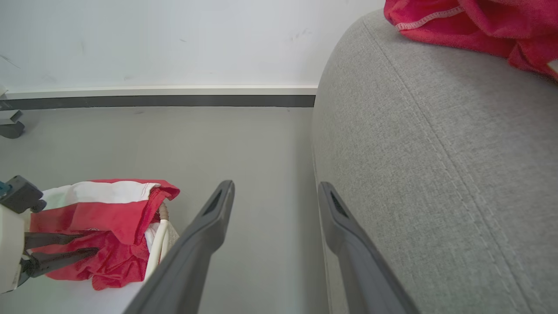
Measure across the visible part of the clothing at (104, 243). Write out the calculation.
Real size ≈ 16.1 cm
Edges: (104, 180), (104, 288)
Size in the image = 288 - 180 = 108 px
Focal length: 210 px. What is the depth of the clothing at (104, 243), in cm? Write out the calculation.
Distance = focal length · real size / size in the image = 210 · 16.1 / 108 = 31.3 cm
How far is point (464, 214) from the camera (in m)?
0.108
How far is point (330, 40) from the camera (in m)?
0.513
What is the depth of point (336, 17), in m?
0.473
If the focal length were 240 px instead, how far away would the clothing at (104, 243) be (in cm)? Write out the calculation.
Distance = focal length · real size / size in the image = 240 · 16.1 / 108 = 35.8 cm
